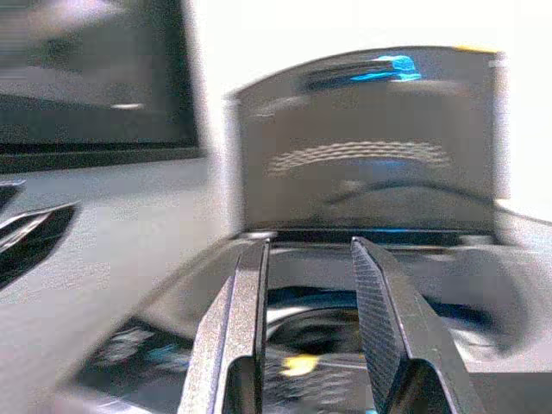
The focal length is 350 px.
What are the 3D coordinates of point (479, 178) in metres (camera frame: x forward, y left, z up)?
(0.503, -0.294, 0.036)

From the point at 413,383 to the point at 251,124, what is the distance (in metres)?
0.599

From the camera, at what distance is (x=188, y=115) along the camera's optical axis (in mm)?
885

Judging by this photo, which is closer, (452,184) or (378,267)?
(378,267)

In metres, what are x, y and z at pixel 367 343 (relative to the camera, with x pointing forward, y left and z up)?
(0.088, -0.023, -0.036)

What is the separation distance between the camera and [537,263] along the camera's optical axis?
0.405 metres

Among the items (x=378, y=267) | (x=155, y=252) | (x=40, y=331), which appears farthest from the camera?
(x=155, y=252)

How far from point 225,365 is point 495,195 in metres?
0.543

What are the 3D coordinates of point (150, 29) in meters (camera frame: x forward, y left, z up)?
(0.829, 0.300, 0.413)

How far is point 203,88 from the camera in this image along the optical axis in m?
0.893

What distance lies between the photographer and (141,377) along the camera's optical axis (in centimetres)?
32.0

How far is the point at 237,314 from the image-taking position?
0.075m

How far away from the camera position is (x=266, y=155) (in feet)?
2.055

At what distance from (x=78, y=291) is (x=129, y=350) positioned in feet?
0.763

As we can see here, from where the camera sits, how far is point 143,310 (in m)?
0.428

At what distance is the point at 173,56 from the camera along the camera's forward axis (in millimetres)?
863

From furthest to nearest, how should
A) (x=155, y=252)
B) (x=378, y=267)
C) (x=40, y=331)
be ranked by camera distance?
(x=155, y=252) → (x=40, y=331) → (x=378, y=267)

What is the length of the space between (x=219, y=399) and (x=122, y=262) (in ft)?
2.057

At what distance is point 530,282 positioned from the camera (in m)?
0.401

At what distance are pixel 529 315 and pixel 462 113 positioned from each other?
279 mm

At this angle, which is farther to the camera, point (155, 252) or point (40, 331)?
point (155, 252)

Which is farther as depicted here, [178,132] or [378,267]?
[178,132]

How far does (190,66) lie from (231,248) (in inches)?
20.78
